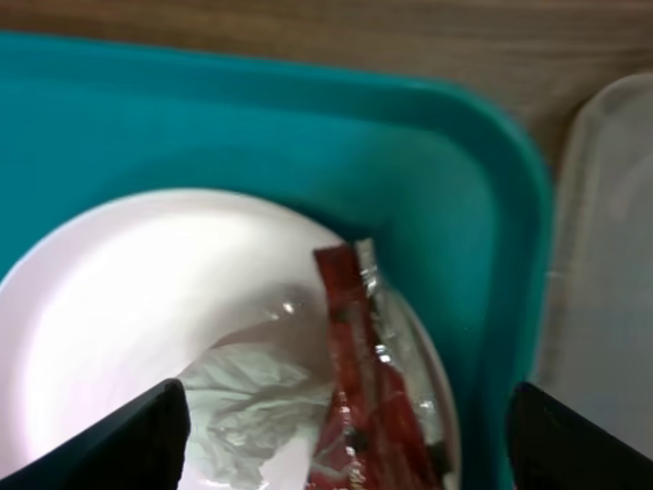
Depth-wise, of the surface at <244, 365> and the surface at <631, 462>, the nearer is the surface at <631, 462>.
Measured from the camera, the surface at <240, 123> is 6.9 inches away.
The camera sees the surface at <221, 255> at a depth of 6.7 inches.
In camera coordinates, the surface at <510, 185> has a depth of 6.1 inches.
Along the camera's viewing axis, the surface at <612, 313> is 6.2 inches out.
Measured in 3D, the distance from the surface at <244, 365> to the surface at <221, 255> is 1.7 inches.
